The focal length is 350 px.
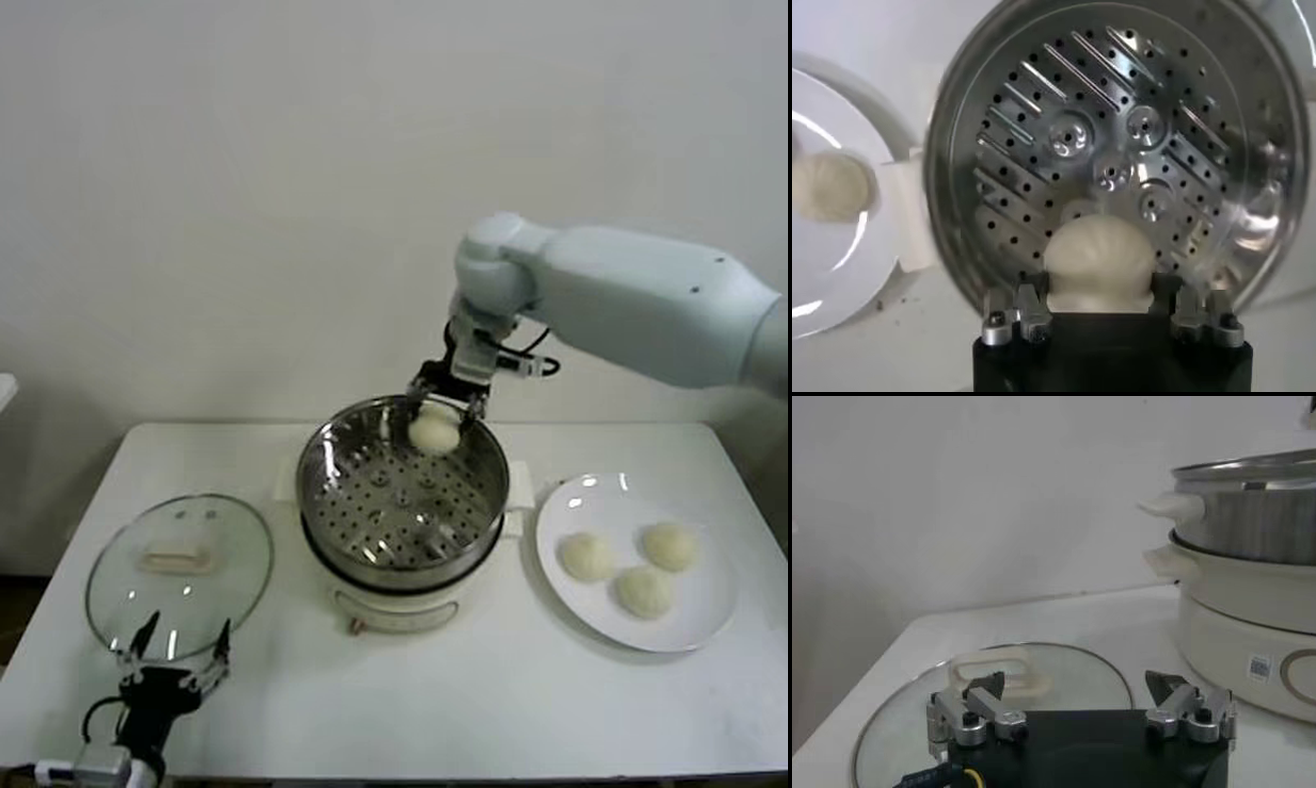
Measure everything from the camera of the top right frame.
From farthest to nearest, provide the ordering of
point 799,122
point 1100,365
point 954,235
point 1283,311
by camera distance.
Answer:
point 1283,311
point 799,122
point 954,235
point 1100,365

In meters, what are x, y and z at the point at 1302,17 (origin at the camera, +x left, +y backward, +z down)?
(-0.346, -0.454, -0.249)

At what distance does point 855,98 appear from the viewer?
41.0 centimetres

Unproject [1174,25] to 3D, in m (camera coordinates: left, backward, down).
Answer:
(-0.103, -0.288, -0.146)

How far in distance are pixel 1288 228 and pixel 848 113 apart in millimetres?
454

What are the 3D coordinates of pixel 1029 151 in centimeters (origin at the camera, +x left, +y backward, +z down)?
(2.0, -30.1, -3.9)

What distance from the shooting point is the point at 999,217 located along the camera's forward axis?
11.96 inches

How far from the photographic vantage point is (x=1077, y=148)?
0.997ft

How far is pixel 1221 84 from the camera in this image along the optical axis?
30.3 centimetres

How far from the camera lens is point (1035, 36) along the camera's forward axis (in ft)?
0.908

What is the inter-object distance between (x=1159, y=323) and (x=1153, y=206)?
0.575 feet

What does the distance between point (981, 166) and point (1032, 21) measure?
0.393 ft

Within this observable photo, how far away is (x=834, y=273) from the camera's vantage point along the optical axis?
1.448 ft

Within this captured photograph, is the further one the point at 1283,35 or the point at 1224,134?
the point at 1283,35

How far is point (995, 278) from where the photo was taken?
29.5 cm

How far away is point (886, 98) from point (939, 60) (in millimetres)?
75

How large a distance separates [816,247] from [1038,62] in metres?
0.349

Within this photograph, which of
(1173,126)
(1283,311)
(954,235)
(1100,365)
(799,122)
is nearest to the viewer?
(1100,365)

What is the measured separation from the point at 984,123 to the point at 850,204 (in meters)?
0.232

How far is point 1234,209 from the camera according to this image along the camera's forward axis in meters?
0.326

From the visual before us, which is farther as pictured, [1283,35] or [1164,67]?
[1283,35]

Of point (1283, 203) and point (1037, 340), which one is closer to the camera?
point (1037, 340)

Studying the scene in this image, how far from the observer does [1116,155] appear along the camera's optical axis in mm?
306
